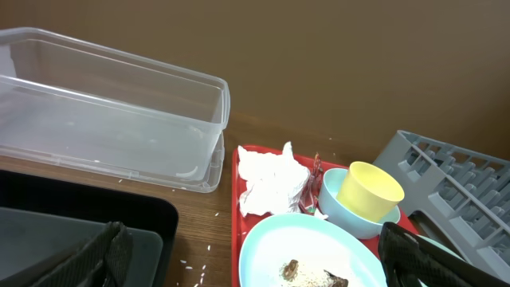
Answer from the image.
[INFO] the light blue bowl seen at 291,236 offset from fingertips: right by 4.5 cm; down by 17.4 cm; forward by 16.9 cm
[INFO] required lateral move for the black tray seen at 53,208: left
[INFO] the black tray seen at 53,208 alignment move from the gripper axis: left by 20.3 cm; down by 10.0 cm
